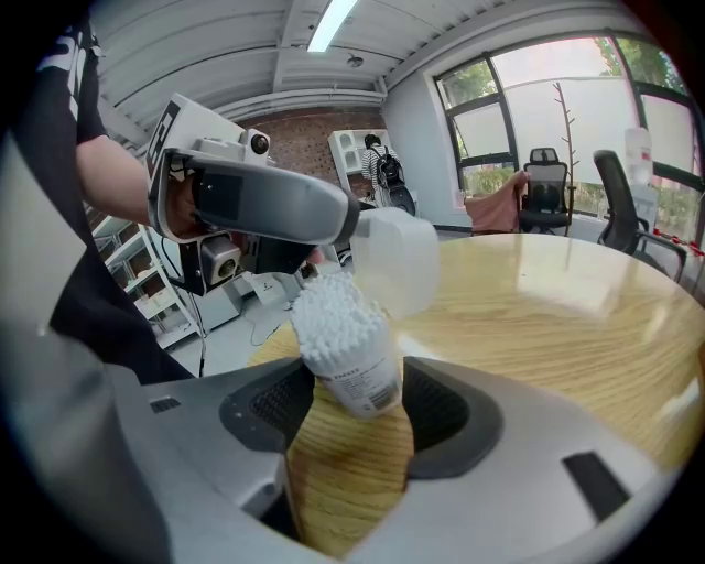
1. Report the depth value at pixel [441, 187].
Options: 244 cm | 136 cm | 76 cm
244 cm
2. Is pixel [416, 207] nearer to the camera than pixel [365, 156], or the other way round?
Options: pixel [416, 207] | pixel [365, 156]
pixel [365, 156]
3. Please compute the straight-line distance between pixel [308, 138] and pixel [365, 156].
Options: 166 cm | 111 cm
111 cm
4. the depth at pixel [404, 164]?
Options: 72 cm | 277 cm | 141 cm | 543 cm
277 cm
5. Compute the depth of pixel [431, 192] in camera coordinates.
Options: 564 cm | 264 cm
264 cm
6. Which object, pixel [234, 312] or pixel [308, 138], has more distance to the camera?
Options: pixel [308, 138] | pixel [234, 312]
pixel [308, 138]
